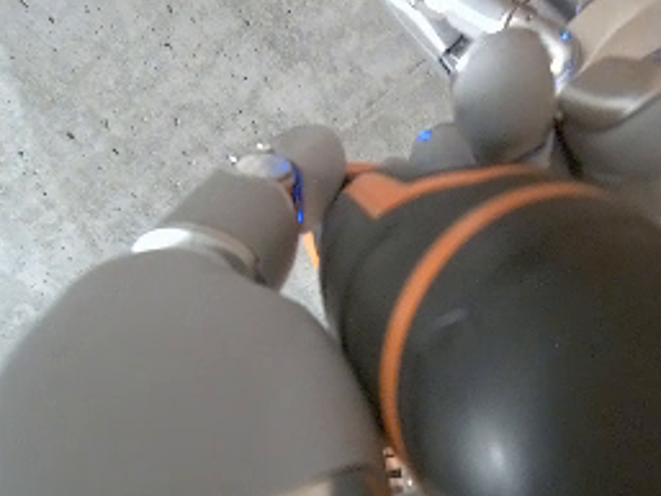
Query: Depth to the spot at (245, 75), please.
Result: 826 mm
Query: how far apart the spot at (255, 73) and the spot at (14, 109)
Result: 308 mm
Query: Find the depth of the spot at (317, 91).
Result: 846 mm
